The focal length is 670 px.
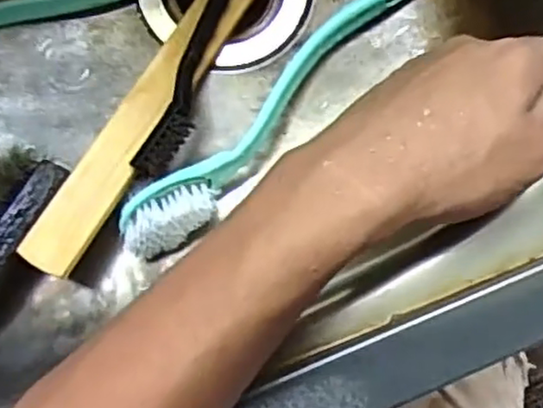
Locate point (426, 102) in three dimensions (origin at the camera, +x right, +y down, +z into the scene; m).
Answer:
(0.061, -0.040, 0.261)

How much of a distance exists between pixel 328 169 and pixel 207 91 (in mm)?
201

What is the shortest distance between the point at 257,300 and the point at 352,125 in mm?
80

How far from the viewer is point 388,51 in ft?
1.391

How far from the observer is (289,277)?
230 millimetres

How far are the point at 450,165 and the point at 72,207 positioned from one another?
0.219 m

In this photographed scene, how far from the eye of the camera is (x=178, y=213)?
1.269ft

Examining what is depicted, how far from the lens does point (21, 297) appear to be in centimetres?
39.6

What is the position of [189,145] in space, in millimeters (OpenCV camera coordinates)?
(-52, -37, 429)

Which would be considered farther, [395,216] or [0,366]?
[0,366]

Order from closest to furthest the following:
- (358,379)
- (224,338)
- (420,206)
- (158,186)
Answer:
1. (224,338)
2. (420,206)
3. (358,379)
4. (158,186)

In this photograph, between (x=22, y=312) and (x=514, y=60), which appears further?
(x=22, y=312)

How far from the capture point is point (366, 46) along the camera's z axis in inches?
16.67

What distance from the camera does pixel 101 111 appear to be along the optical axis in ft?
1.378

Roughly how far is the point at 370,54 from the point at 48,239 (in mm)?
223

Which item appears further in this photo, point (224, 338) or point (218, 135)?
point (218, 135)

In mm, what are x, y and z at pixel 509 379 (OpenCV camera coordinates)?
(170, 125, 479)

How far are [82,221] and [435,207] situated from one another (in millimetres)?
208

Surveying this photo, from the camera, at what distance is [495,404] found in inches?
17.89

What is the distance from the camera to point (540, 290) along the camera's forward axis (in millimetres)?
299

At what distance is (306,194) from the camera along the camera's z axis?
23.9 cm

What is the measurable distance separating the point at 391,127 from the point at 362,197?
0.114 feet

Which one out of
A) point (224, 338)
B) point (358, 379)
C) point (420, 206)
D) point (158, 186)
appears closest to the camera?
point (224, 338)
